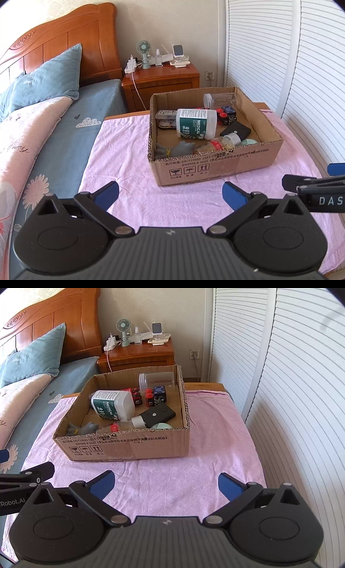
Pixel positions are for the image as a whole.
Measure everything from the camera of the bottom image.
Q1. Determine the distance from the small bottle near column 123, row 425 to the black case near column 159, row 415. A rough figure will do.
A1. The small bottle near column 123, row 425 and the black case near column 159, row 415 are 8 cm apart.

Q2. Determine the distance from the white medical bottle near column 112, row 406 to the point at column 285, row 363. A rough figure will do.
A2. The white medical bottle near column 112, row 406 and the point at column 285, row 363 are 49 cm apart.

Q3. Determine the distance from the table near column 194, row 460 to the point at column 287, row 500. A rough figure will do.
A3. The table near column 194, row 460 and the point at column 287, row 500 are 23 cm apart.

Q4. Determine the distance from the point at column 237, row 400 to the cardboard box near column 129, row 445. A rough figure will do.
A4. The point at column 237, row 400 and the cardboard box near column 129, row 445 are 75 cm apart.

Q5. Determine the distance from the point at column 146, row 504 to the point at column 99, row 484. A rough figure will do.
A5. The point at column 146, row 504 and the point at column 99, row 484 are 16 cm apart.

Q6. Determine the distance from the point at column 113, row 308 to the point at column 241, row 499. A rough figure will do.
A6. The point at column 113, row 308 and the point at column 241, row 499 are 136 cm apart.

